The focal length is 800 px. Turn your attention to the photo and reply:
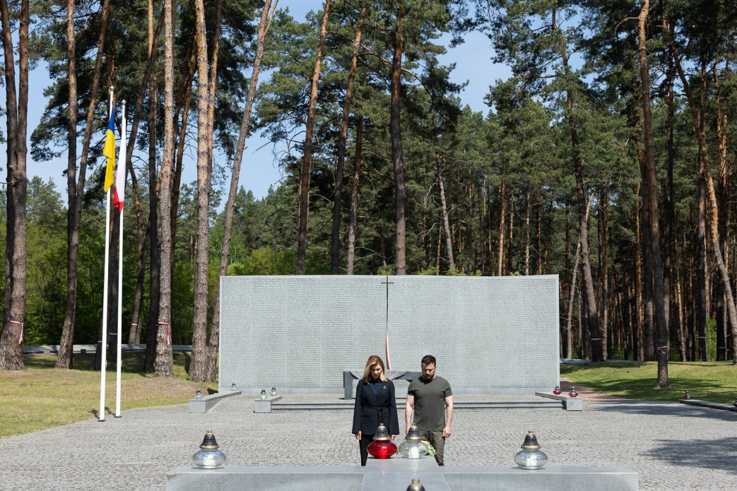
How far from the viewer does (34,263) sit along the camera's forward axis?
52.1m

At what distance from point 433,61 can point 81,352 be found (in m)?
26.0

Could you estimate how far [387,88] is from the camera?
37188mm

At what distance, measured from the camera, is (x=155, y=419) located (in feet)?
57.9

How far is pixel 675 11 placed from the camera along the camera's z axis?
31062 mm

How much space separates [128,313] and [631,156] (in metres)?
33.4

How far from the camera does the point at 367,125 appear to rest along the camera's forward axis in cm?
4203

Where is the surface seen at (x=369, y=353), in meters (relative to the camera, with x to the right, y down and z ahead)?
(0.02, 3.33, 24.50)

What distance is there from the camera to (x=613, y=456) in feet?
39.1

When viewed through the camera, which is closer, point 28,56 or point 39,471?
point 39,471

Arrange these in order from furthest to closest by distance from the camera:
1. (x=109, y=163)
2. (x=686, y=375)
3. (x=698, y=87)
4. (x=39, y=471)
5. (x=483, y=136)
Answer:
(x=483, y=136), (x=698, y=87), (x=686, y=375), (x=109, y=163), (x=39, y=471)

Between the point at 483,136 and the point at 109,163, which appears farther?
the point at 483,136

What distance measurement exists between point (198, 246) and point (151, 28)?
34.5ft

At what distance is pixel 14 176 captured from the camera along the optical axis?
25109 mm

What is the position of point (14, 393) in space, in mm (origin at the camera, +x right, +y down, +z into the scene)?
(-8982, 3765, 20203)

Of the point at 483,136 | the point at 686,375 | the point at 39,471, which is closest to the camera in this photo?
the point at 39,471

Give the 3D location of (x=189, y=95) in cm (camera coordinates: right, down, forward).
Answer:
(-824, -691, 3672)

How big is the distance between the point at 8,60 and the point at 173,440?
16.9m

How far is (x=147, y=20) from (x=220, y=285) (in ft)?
57.7

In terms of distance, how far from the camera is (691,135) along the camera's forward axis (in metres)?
45.1

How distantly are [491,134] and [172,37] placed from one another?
1398 inches

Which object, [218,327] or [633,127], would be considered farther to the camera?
[633,127]

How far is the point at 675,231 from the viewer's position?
56.1 m
